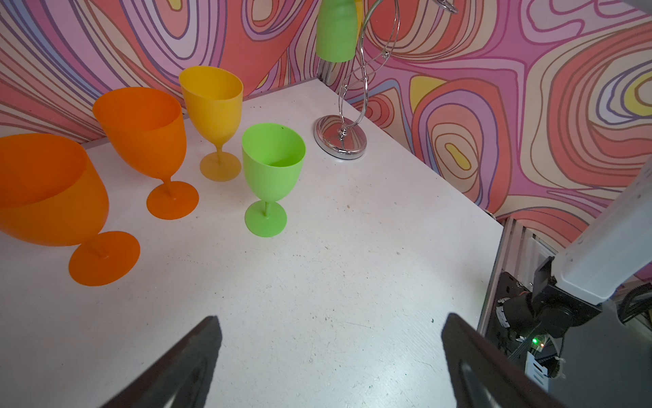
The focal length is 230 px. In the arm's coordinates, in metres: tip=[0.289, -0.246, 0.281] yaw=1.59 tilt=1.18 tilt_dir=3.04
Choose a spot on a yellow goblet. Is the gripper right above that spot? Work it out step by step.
Yellow goblet: at (211, 87)
Spot straight below the gripper: (267, 382)
Gap right in the picture ≈ -0.155 m
Gap up in the picture ≈ 0.346 m
Picture right, in the arm's axes = (cos(yaw), sin(yaw)) = (cos(1.59), sin(1.59)) = (-0.019, 1.000)
Picture up, in the arm's axes = (-sin(yaw), cos(yaw)) = (-1.000, -0.019)
Move = gap right × picture right + gap up × picture up = -0.155 × (-0.019, 1.000) + 0.346 × (-1.000, -0.019) = (-0.343, -0.162) m
Goal = tip + move = (0.289, -0.246) + (-0.343, -0.162) = (-0.054, -0.408) m
Distance to move = √((-0.343)² + (-0.162)²) = 0.379 m
Lined up (within 0.02 m)? 0.379 ≥ 0.02, so no
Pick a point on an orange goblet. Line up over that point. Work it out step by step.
Orange goblet: at (137, 114)
Spot straight below the gripper: (267, 382)
Gap right in the picture ≈ -0.219 m
Gap up in the picture ≈ 0.253 m
Picture right, in the arm's axes = (cos(yaw), sin(yaw)) = (cos(1.59), sin(1.59)) = (-0.019, 1.000)
Picture up, in the arm's axes = (-sin(yaw), cos(yaw)) = (-1.000, -0.019)
Move = gap right × picture right + gap up × picture up = -0.219 × (-0.019, 1.000) + 0.253 × (-1.000, -0.019) = (-0.249, -0.224) m
Goal = tip + move = (0.289, -0.246) + (-0.249, -0.224) = (0.040, -0.470) m
Distance to move = √((-0.249)² + (-0.224)²) = 0.335 m
Lined up already (within 0.02 m)? 0.335 ≥ 0.02, so no
